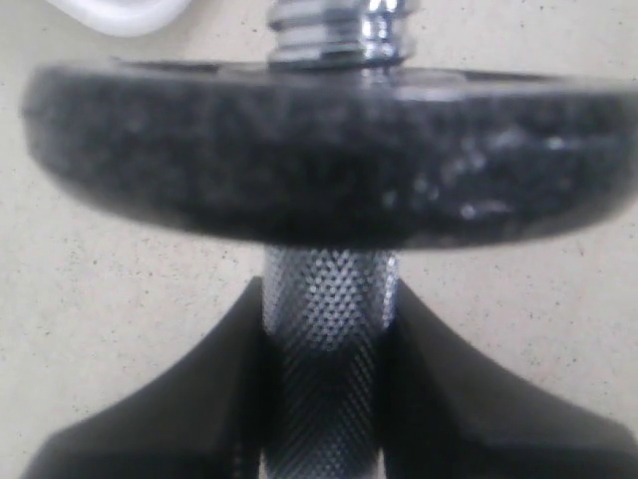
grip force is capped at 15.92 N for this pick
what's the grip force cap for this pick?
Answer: 15.92 N
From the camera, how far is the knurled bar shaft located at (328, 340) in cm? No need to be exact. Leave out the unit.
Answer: 9
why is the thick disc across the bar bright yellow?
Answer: it's not yellow, it's black
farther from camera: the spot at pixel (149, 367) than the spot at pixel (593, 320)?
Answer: Yes.
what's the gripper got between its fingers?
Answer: a knurled metal bar
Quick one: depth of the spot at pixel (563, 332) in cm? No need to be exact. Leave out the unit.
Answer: 17
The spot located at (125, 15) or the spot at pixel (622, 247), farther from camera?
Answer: spot located at (125, 15)
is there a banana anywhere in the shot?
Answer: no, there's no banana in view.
